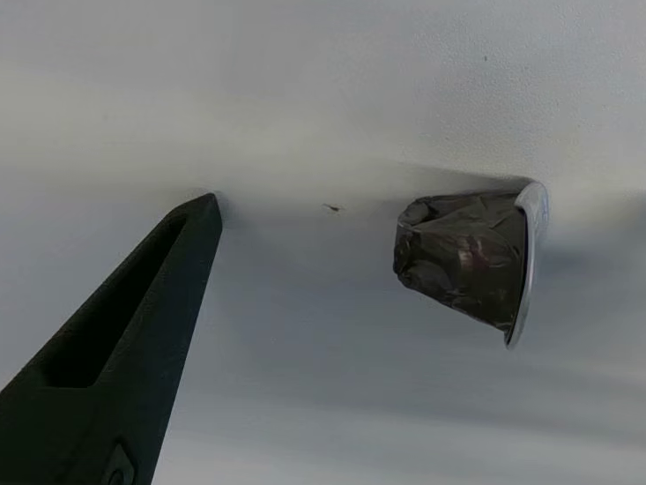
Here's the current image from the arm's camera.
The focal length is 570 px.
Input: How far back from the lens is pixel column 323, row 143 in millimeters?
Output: 114 millimetres
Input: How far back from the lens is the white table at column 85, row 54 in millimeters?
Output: 110 millimetres
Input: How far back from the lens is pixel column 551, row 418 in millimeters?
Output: 147 millimetres
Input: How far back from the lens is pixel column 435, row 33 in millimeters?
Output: 100 millimetres
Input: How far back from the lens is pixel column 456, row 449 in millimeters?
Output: 156 millimetres
